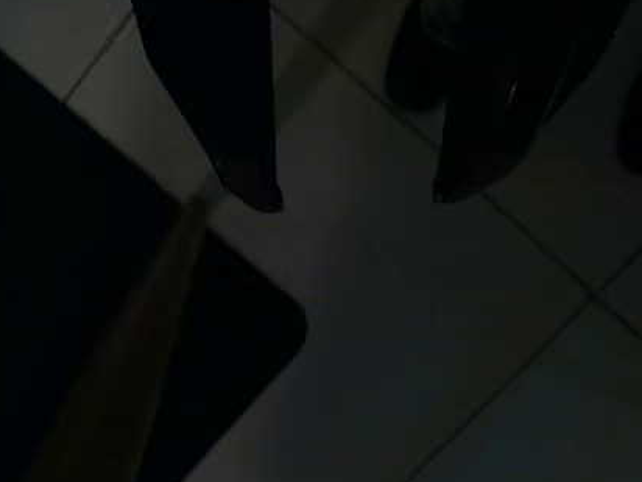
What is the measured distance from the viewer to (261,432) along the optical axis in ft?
2.385

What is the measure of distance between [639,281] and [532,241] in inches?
4.81

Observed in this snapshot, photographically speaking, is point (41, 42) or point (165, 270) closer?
point (165, 270)

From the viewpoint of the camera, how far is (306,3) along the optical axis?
25.59 inches

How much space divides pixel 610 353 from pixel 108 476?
0.578m

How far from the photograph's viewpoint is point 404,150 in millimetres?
663

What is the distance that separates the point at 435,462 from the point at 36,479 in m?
0.547

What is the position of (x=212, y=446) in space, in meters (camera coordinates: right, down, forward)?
(-0.132, 0.250, 0.736)

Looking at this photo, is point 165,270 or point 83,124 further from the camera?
point 83,124

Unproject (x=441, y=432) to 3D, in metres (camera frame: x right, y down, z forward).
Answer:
(0.140, 0.223, 0.710)

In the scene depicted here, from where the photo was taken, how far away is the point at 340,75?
657mm

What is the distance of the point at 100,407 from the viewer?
1.000ft

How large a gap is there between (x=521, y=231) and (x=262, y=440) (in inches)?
15.06

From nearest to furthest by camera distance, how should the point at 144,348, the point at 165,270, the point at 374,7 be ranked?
the point at 144,348 → the point at 165,270 → the point at 374,7

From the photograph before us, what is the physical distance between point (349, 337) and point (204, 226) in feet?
0.669

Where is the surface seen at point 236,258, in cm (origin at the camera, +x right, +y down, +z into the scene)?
(-9.5, 1.9, 68.8)

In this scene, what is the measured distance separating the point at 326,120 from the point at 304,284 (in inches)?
7.07

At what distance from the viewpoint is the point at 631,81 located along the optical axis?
63.3 centimetres

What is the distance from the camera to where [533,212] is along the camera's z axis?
0.662 m

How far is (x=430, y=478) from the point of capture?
72.1 cm

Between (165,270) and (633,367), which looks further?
(633,367)

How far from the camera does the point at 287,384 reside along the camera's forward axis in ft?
2.339

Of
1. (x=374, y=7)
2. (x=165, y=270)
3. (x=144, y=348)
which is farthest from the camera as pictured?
(x=374, y=7)
